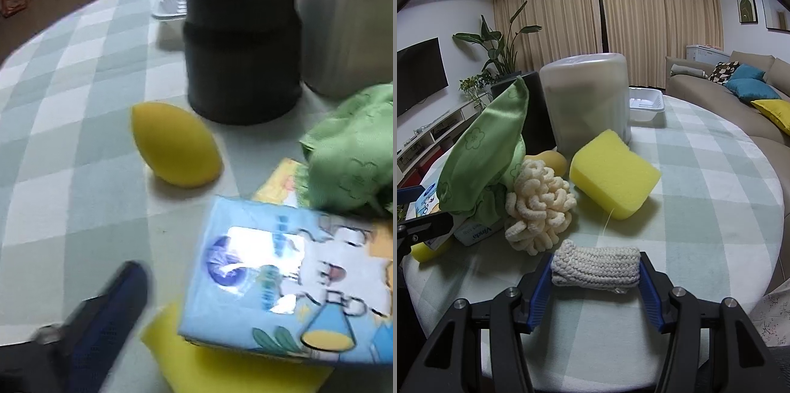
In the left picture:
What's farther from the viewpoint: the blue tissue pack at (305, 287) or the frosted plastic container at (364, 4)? The frosted plastic container.
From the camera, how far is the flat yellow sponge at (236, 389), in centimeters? 10.1cm.
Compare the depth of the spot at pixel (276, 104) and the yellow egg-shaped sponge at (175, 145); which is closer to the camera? The yellow egg-shaped sponge at (175, 145).
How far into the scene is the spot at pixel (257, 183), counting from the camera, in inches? 7.1in.
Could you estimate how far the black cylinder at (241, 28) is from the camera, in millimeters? 164mm.
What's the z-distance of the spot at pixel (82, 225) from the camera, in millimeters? 185mm.
